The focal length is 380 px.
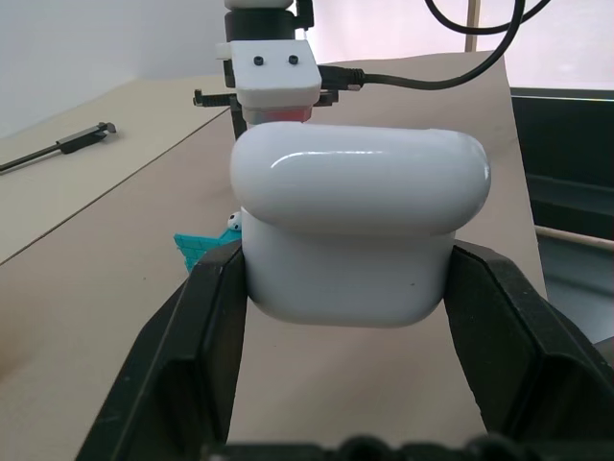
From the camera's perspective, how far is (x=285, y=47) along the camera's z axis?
8.33 inches

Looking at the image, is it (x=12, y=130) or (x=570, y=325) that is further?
(x=12, y=130)

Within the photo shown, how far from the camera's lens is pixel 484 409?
72mm

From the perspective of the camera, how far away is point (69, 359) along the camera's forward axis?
0.207 meters

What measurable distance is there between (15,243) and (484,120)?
46.0cm

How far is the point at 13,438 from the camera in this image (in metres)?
0.172

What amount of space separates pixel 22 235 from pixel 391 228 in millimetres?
377

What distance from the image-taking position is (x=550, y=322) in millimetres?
63

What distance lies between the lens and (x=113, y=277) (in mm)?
264

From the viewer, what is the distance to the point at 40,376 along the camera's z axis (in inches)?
7.88

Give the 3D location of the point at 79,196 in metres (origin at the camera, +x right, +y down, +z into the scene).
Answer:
(-0.234, -0.039, 0.382)

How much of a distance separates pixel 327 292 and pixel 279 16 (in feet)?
0.703

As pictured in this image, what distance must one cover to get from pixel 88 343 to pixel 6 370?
0.045 m

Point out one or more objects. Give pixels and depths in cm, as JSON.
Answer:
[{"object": "white case", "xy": [357, 234], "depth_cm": 7.6}]

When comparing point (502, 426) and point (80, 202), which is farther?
point (80, 202)

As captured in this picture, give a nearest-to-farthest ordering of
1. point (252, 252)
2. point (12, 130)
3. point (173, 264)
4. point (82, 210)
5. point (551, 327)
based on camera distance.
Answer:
1. point (551, 327)
2. point (252, 252)
3. point (173, 264)
4. point (82, 210)
5. point (12, 130)

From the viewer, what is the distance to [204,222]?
0.998 feet

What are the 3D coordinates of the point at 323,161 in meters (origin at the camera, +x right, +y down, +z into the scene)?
(0.003, -0.013, 0.069)
